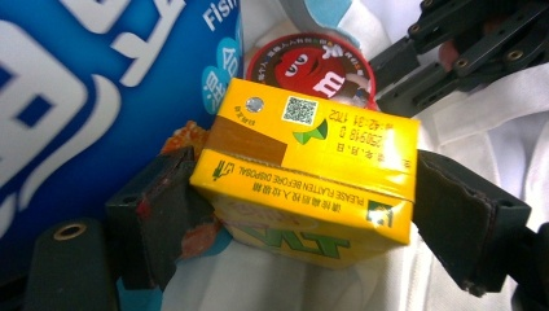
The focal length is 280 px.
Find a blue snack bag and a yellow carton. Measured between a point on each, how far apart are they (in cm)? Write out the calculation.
Blue snack bag: pixel (119, 68), depth ≈ 6.6 cm
Yellow carton: pixel (303, 176), depth ≈ 8.2 cm
Difference in the image plane ≈ 5.3 cm
Depth difference = 8.2 - 6.6 = 1.6 cm
Distance = √(difference in the image plane² + depth difference²) = √(5.3² + 1.6²) = 5.5 cm
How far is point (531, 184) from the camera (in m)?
0.192
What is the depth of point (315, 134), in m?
0.087
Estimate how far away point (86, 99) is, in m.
0.060
